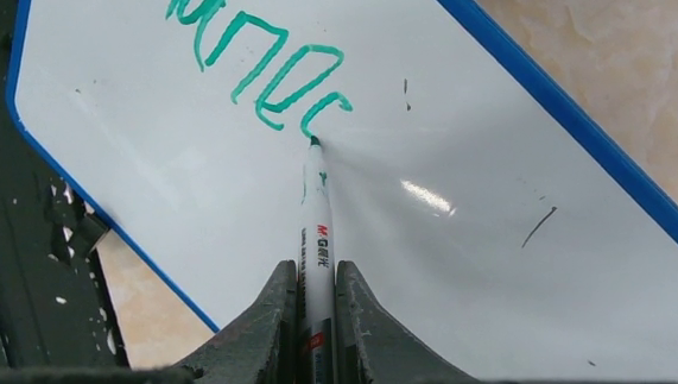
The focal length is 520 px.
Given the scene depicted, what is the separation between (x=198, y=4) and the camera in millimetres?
186

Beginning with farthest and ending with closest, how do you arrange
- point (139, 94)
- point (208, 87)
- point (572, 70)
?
point (572, 70) > point (139, 94) > point (208, 87)

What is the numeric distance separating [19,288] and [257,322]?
0.27 meters

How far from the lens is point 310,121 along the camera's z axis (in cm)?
18.4

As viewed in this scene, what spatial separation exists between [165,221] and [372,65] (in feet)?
0.47

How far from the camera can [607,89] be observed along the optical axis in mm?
303

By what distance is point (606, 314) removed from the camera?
0.16 meters

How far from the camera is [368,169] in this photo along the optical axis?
18.1 cm

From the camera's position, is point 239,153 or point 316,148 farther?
point 239,153

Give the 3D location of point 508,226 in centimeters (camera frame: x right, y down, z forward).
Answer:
(5.4, 1.1, 16.5)

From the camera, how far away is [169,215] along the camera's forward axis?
0.25m

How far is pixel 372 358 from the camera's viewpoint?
0.08m

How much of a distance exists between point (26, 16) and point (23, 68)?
3.0 centimetres

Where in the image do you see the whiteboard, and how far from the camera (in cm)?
(496, 221), 16.6 cm

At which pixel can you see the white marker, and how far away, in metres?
[318,239], 0.140 metres

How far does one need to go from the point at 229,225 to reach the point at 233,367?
16.1 cm

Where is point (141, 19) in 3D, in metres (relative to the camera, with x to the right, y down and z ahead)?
(-0.078, -0.068, 0.203)

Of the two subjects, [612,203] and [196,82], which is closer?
[612,203]

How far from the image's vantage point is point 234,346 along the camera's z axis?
8.3 centimetres
